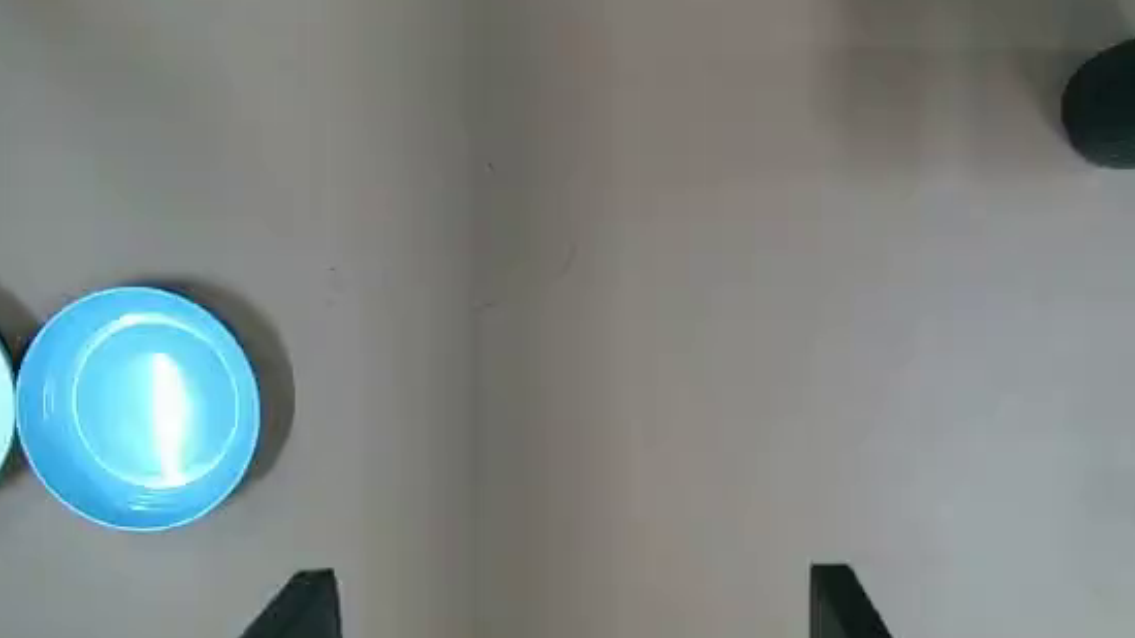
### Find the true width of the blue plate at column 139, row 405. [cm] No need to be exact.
Maybe 19 centimeters.

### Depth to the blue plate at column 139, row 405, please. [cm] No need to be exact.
It's roughly 66 centimeters from the lens.

